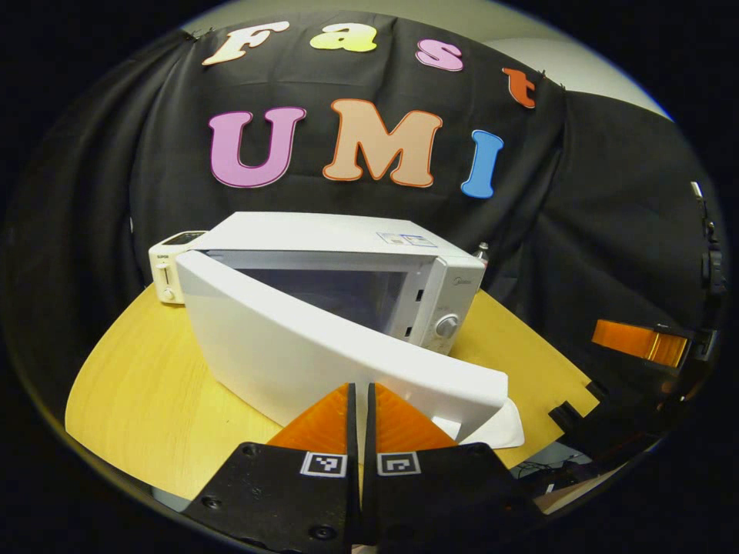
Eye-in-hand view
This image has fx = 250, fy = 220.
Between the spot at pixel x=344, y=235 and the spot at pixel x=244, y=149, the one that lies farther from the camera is the spot at pixel x=244, y=149.
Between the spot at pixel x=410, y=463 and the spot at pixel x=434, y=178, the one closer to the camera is the spot at pixel x=410, y=463.
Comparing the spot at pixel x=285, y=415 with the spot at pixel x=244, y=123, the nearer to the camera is the spot at pixel x=285, y=415.
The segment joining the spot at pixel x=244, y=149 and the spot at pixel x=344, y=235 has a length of 52.8 centimeters.
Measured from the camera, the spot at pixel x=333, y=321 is 16.0 centimeters away.
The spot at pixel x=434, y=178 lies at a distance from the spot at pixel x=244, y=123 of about 61.7 centimeters.
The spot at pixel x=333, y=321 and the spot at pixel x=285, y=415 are 17.7 centimeters apart.
